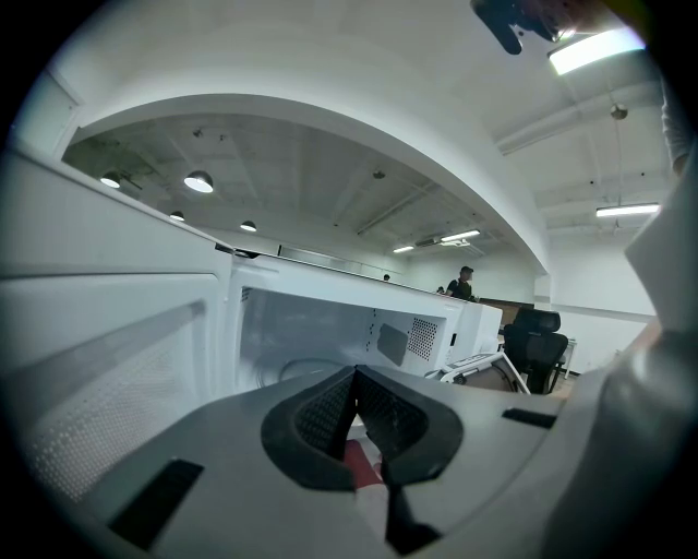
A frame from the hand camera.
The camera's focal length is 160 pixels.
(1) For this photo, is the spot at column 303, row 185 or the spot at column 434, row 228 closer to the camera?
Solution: The spot at column 303, row 185.
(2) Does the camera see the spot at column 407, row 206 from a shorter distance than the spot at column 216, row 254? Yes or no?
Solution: No.
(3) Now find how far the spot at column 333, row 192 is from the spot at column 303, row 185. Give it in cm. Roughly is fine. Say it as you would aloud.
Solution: Seventy centimetres.
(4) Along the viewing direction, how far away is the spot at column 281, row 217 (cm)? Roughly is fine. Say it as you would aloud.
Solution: Four hundred sixty-three centimetres.
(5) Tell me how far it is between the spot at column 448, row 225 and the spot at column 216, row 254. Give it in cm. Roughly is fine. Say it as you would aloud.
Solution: Four hundred sixty-three centimetres.
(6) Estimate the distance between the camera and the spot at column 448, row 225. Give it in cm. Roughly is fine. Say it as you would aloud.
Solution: Three hundred seventy centimetres.
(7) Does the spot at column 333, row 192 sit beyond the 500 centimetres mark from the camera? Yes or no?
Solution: No.
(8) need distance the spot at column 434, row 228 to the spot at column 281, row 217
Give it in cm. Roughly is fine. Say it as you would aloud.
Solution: Four hundred forty-three centimetres.
